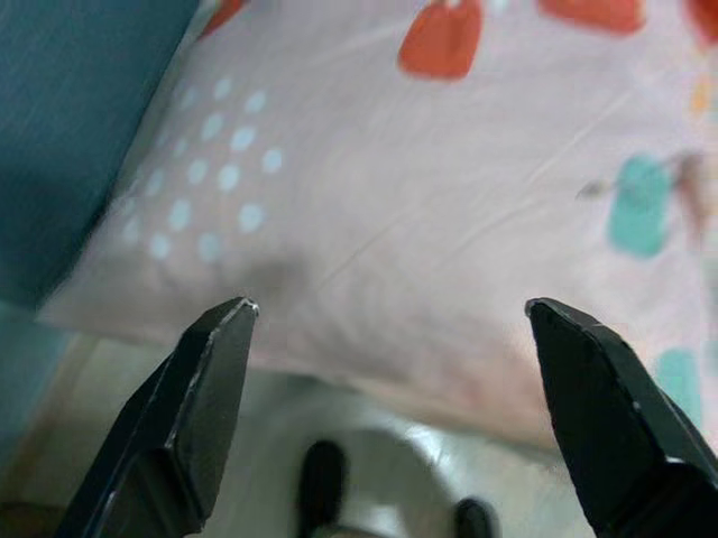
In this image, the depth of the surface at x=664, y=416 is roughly 0.07 m.
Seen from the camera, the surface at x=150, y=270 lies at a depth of 0.24 m.
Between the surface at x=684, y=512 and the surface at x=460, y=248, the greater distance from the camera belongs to the surface at x=460, y=248.
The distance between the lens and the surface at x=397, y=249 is 0.20 m.
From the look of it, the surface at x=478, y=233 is 0.19 m from the camera.
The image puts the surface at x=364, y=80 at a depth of 0.20 m.
